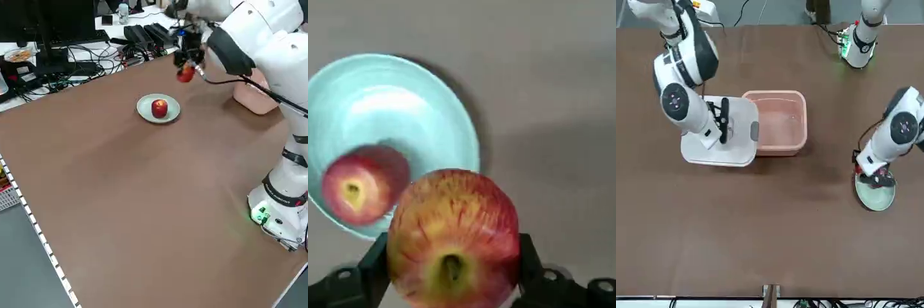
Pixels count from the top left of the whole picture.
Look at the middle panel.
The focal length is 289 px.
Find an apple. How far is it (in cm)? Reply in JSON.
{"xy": [453, 244], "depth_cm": 11.8}
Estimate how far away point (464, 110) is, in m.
0.273
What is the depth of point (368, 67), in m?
0.278
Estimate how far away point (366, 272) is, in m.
0.110
